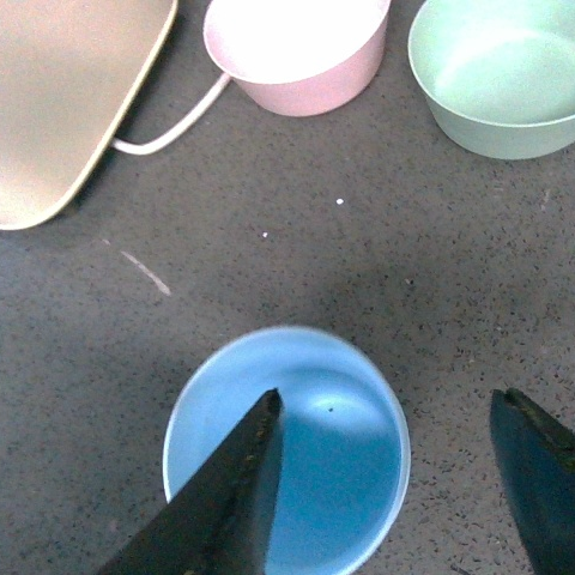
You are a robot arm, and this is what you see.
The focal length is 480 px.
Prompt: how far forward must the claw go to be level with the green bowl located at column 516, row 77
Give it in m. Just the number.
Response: 0.228

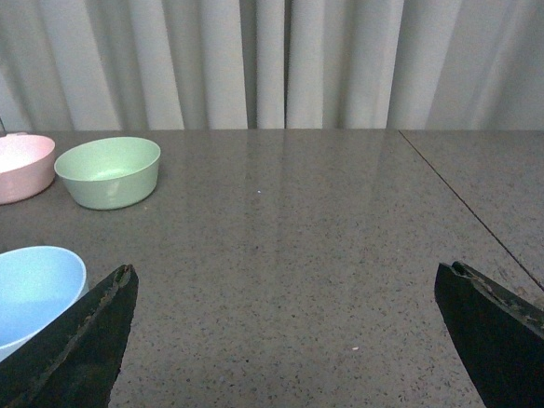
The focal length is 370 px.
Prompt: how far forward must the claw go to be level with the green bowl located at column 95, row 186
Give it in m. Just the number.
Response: 0.255

